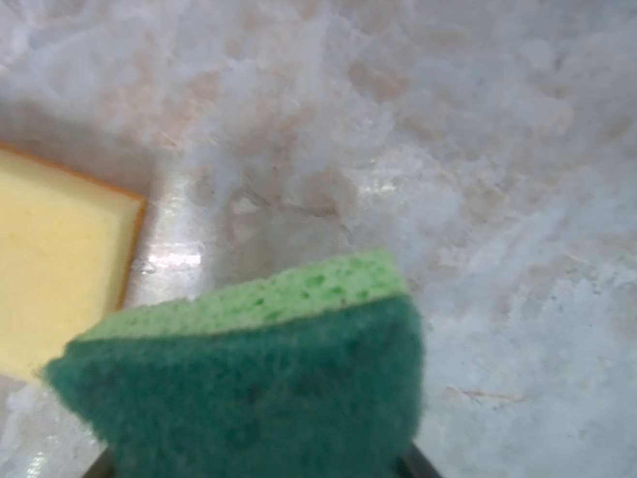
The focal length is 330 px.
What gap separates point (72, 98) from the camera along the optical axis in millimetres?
84

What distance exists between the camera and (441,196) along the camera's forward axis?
0.360ft

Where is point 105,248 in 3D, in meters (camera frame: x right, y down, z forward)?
(-0.060, 0.003, 0.082)

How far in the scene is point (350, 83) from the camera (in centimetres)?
9.3

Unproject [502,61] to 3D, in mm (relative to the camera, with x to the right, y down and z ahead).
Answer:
(47, -44, 96)

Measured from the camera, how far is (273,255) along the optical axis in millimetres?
111

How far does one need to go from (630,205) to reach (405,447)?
0.103m

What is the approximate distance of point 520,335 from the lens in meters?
0.135

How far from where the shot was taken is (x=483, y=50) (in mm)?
95

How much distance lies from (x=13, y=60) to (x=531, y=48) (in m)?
0.141

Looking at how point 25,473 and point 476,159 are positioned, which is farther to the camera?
point 25,473

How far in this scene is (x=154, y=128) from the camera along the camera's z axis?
0.090 meters

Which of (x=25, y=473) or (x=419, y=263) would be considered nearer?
(x=419, y=263)

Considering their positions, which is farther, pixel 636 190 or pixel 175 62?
pixel 636 190

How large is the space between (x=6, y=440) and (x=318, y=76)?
0.204m

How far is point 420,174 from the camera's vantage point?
0.348 feet

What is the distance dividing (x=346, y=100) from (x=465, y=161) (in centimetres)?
4.0
